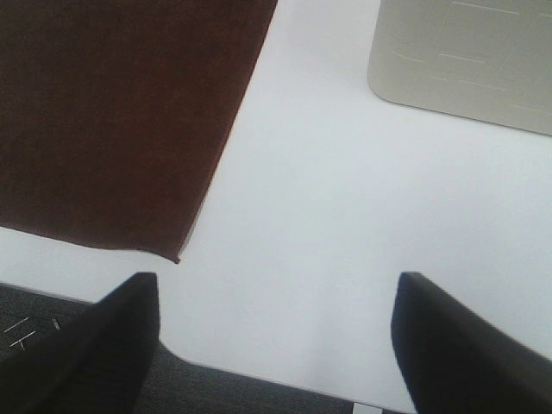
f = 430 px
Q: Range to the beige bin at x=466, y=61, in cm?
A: 34.3 cm
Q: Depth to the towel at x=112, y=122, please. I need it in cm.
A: 40.9 cm
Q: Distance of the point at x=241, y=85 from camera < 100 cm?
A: yes
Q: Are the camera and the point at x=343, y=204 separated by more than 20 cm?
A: yes
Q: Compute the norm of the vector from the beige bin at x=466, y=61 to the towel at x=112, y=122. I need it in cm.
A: 31.3 cm
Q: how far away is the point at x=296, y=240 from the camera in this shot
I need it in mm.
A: 362 mm
